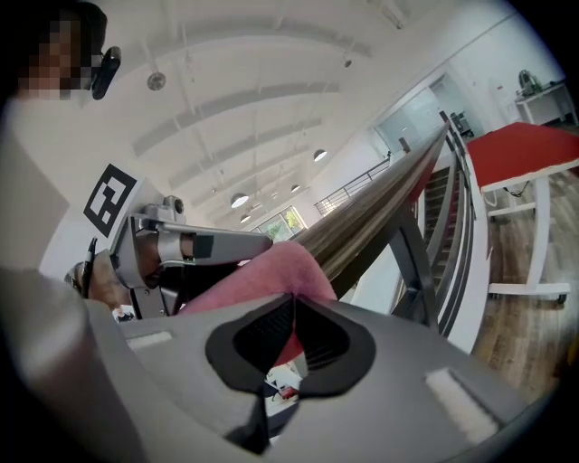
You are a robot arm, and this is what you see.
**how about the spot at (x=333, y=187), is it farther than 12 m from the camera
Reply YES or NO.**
NO

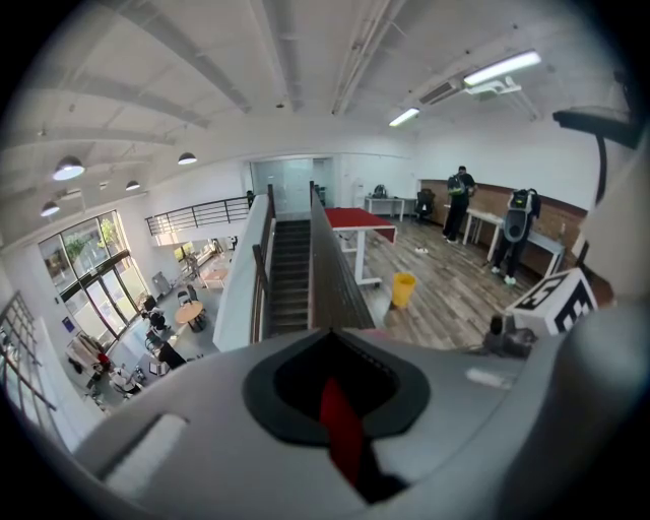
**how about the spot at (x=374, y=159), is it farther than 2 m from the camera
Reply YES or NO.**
YES

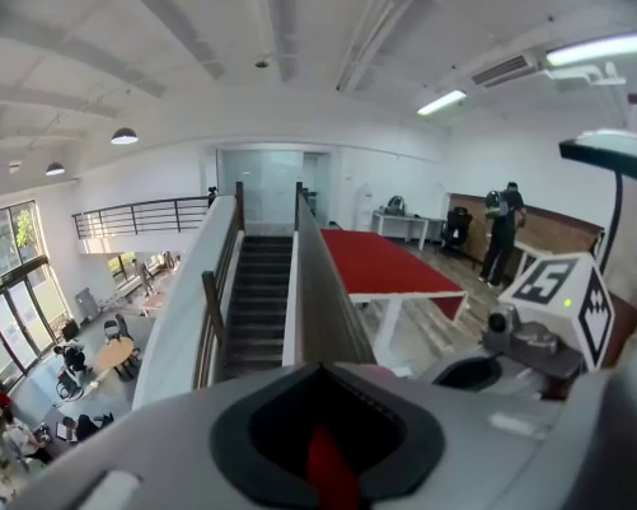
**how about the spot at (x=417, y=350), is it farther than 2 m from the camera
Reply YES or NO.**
NO

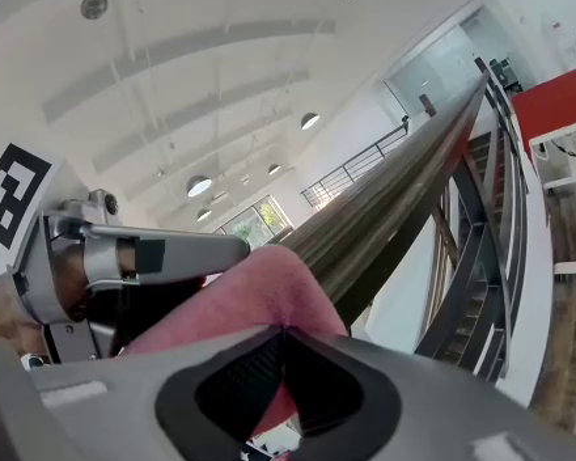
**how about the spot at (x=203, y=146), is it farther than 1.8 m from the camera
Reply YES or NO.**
YES

